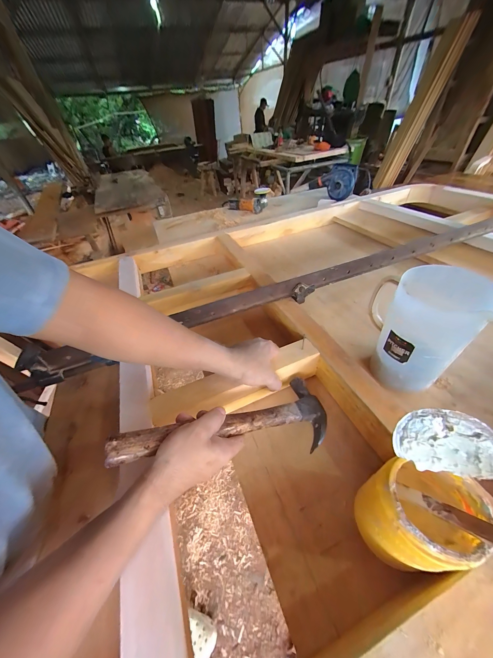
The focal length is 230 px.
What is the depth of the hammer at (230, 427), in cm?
35.0
